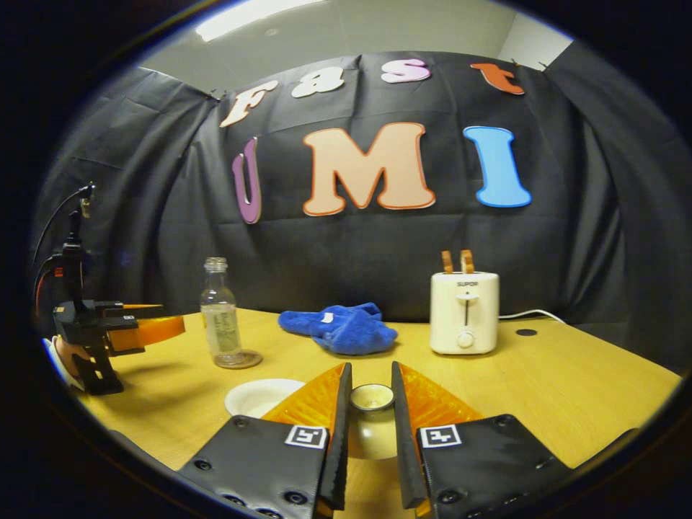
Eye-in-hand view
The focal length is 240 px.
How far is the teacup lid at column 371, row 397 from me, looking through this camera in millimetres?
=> 104
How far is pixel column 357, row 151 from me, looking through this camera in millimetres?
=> 656
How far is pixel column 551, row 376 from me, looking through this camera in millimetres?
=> 194
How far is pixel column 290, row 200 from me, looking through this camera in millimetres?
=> 726
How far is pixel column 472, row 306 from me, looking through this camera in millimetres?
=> 352
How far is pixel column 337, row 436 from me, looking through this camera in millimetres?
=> 64
